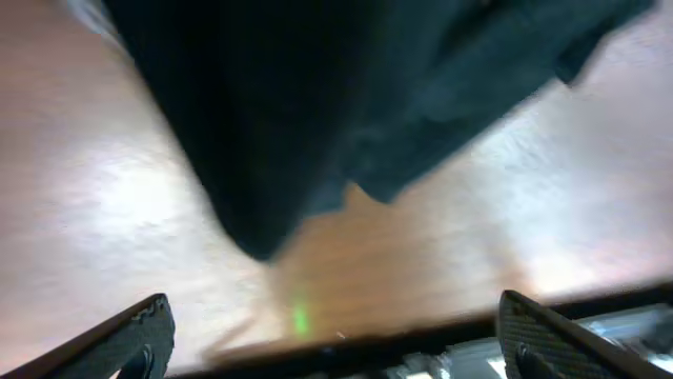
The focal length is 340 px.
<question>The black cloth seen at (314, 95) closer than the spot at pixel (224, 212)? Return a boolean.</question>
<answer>true</answer>
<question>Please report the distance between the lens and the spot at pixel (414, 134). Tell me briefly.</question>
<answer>About 17.1 centimetres.</answer>
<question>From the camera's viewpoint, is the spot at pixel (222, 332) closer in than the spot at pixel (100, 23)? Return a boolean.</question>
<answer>false</answer>
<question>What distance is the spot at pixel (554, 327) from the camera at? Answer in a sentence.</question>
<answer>Its depth is about 7.2 centimetres.</answer>
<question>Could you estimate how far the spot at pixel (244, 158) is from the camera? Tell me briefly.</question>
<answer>Estimated at 17.0 centimetres.</answer>
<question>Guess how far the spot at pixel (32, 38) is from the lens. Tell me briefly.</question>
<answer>12.6 centimetres, roughly.</answer>
